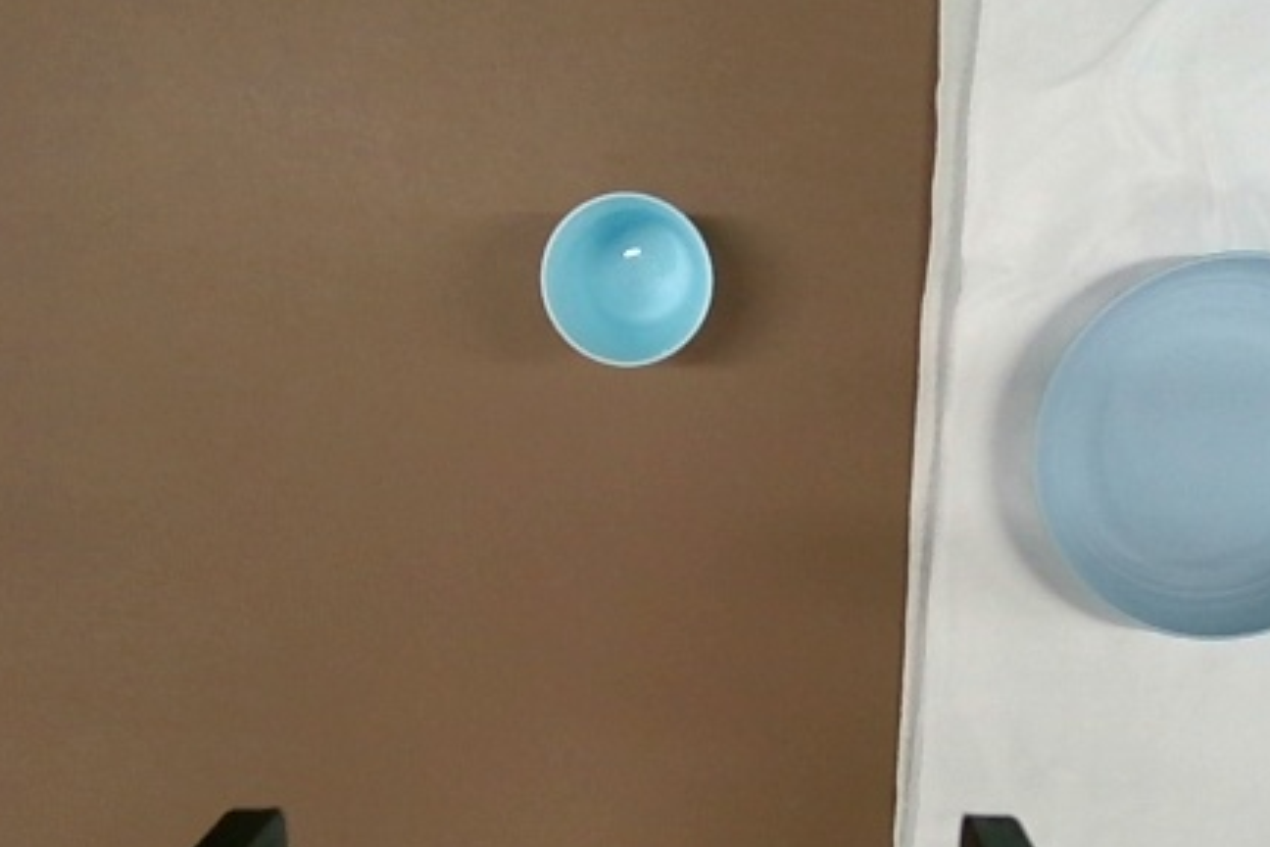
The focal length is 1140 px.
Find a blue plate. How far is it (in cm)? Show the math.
Location: (1230, 422)
Endpoints: (1233, 254), (1233, 633)
Apparent span = 633 - 254 = 379 px
True span ~ 19.4 cm
Distance from the camera = focal length * true span / apparent span = 1140 * 19.4 / 379 = 58.4 cm
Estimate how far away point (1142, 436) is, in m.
0.581
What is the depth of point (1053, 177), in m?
0.566
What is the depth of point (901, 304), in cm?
58.1
